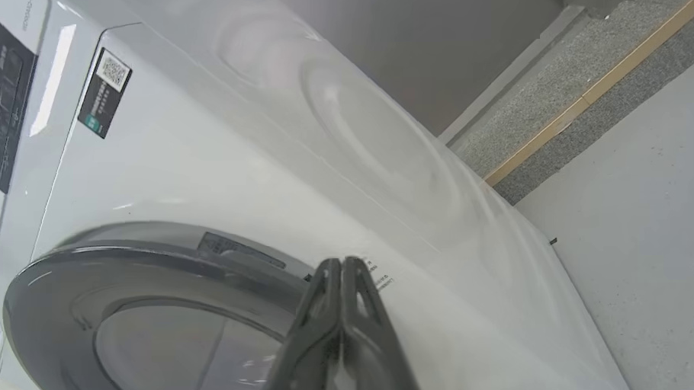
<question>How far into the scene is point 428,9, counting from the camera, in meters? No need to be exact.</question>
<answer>1.06 m</answer>
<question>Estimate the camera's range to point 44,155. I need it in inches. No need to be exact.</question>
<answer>12 in</answer>
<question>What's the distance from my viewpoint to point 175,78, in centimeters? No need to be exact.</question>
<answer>28 cm</answer>
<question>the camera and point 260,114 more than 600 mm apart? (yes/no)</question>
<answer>no</answer>
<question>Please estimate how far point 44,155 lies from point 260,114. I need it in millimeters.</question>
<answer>185 mm</answer>
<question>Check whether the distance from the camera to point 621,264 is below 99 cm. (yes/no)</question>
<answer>yes</answer>
